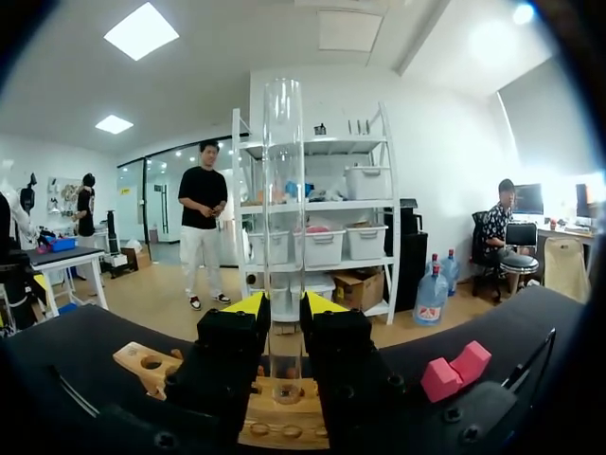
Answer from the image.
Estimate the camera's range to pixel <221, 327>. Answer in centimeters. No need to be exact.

7 centimeters

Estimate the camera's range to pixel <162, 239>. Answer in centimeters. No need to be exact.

382 centimeters

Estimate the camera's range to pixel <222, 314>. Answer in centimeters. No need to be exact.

8 centimeters

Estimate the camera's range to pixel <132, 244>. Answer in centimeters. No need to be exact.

304 centimeters

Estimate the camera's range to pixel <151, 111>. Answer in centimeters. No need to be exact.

225 centimeters

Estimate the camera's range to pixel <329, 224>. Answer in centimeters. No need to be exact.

127 centimeters

